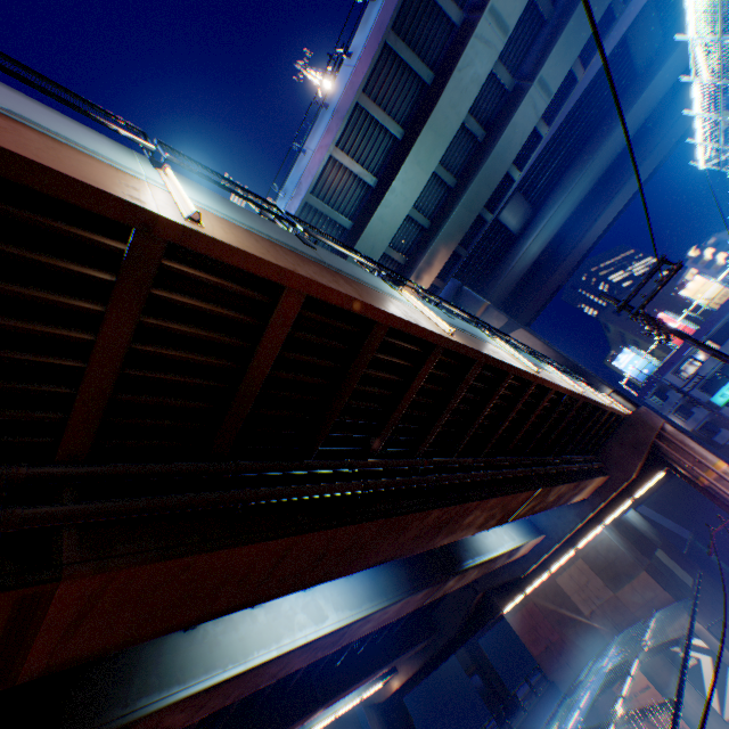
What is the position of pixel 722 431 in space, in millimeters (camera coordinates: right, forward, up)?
(41278, 42000, -7678)

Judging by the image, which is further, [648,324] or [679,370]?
[679,370]

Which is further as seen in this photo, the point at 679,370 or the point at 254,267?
the point at 679,370

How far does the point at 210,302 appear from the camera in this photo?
4656 millimetres

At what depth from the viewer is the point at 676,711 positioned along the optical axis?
13.3m

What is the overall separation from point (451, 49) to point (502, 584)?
107 feet

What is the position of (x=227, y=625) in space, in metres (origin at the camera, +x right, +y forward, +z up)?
(-3.44, 9.13, -6.55)

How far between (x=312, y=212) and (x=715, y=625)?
39.7 metres

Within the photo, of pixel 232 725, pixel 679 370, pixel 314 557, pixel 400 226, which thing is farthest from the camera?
pixel 679 370

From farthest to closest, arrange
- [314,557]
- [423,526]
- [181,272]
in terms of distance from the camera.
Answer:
1. [423,526]
2. [314,557]
3. [181,272]

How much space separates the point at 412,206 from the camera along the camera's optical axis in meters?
23.6

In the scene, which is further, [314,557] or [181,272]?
[314,557]

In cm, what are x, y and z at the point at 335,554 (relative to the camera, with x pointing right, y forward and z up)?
(-56, 706, -367)

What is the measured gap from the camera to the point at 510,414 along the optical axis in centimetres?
1131

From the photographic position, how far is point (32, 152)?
2.99 m

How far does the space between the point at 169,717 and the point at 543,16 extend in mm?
32469

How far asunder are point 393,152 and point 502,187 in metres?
10.8

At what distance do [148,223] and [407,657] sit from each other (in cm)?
3477

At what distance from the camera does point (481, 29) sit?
17.5 meters

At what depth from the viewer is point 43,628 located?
13.1 ft

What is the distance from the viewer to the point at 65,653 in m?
4.48

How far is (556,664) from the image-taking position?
29984mm

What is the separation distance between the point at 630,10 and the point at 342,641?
40699 millimetres
